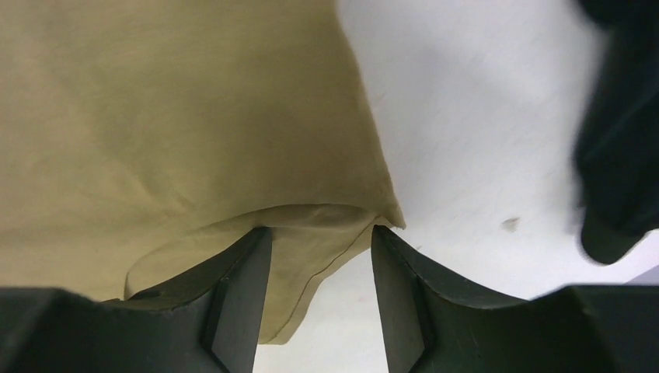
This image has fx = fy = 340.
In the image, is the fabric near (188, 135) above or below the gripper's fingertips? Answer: above
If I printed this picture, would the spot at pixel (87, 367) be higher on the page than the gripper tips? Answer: no
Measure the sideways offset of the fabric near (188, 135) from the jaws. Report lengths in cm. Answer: left: 4.5 centimetres
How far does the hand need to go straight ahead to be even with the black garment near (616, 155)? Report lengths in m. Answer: 0.016 metres
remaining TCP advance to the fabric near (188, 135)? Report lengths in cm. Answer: 0.6 centimetres
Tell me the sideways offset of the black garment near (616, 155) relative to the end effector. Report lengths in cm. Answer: right: 12.2 centimetres
